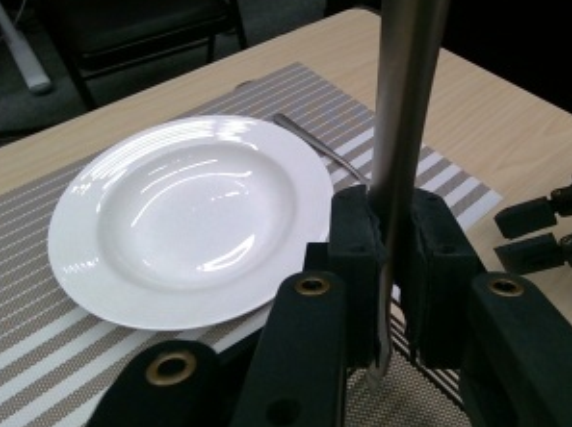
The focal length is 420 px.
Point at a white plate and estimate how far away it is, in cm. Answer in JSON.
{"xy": [189, 216], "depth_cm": 34.8}
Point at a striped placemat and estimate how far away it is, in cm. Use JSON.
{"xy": [33, 356], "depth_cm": 27.5}
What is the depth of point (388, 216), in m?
0.091
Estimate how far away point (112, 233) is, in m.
0.320
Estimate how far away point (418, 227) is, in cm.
8.8
